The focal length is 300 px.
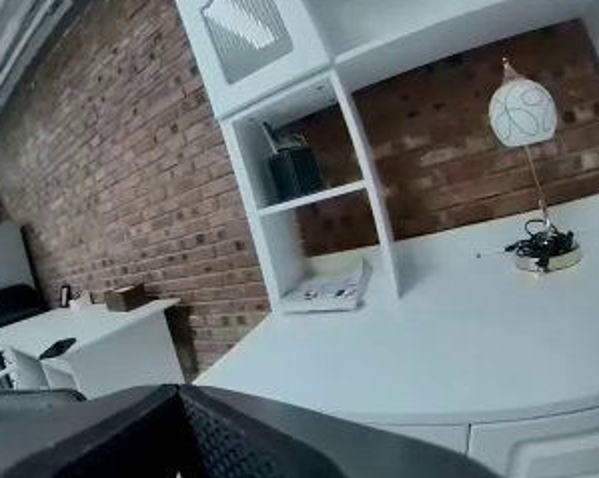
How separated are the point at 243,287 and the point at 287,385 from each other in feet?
2.434

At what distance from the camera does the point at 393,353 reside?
0.467m

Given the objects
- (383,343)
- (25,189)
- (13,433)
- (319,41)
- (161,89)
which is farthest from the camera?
(25,189)

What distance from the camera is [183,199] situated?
3.799 feet

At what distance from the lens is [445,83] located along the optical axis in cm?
82.2

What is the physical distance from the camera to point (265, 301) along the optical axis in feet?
3.703

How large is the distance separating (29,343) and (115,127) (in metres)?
1.092

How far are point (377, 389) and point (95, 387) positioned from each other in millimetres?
920

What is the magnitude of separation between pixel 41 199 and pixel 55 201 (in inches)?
8.48

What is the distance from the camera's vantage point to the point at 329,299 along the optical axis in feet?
2.256

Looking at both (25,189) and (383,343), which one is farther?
(25,189)

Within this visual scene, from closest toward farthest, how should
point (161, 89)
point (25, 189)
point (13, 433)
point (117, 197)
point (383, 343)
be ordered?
point (13, 433)
point (383, 343)
point (161, 89)
point (117, 197)
point (25, 189)

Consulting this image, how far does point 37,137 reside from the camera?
143.3 centimetres

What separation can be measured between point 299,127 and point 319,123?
0.214ft

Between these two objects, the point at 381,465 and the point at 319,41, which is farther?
the point at 319,41

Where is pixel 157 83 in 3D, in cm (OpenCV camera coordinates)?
(-55.4, -67.3, 109.0)

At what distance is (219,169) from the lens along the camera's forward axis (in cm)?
108.6

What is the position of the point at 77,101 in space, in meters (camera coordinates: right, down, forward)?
(-1.152, -0.788, 1.254)

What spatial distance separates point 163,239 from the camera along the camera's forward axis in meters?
1.231

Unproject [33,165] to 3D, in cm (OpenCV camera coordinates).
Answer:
(-177.4, -53.5, 149.7)

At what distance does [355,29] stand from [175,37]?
72.3cm

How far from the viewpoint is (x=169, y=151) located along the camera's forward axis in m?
1.135

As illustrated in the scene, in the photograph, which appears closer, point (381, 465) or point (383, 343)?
point (381, 465)
